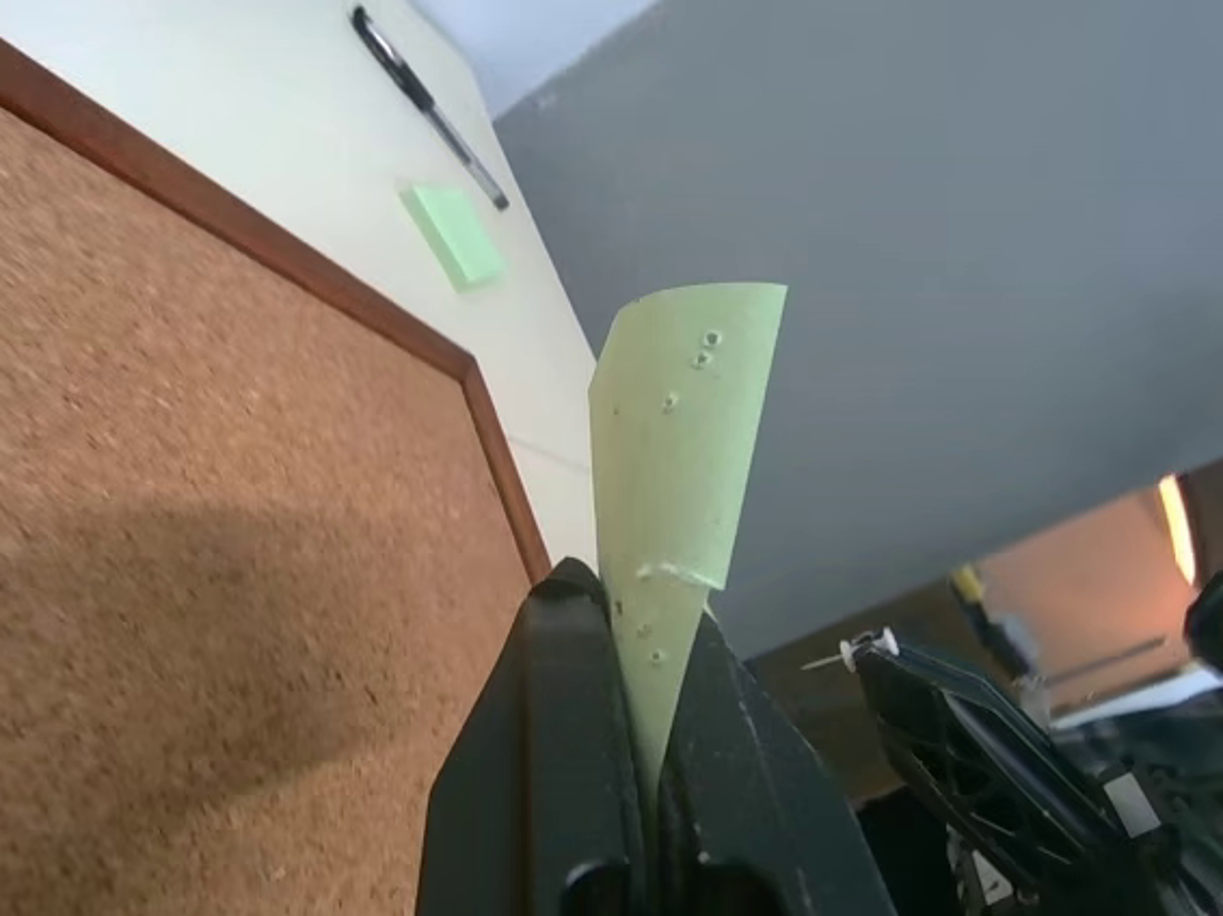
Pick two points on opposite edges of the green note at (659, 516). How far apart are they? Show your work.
Physical span ≈ 1.4 cm
Edges: (594, 503), (736, 533)
Apparent span = √((736 − 594)² + (533 − 503)²) = 145 px
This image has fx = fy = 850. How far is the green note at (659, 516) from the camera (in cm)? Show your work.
Distance = focal length × physical span / apparent span = 850 × 1.4 / 145 = 8.2 cm
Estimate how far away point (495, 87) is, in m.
0.77
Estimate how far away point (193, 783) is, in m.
0.13
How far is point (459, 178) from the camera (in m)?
0.50
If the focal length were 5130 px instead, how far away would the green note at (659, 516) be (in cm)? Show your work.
Distance = focal length × physical span / apparent span = 5130 × 1.4 / 145 = 49.5 cm
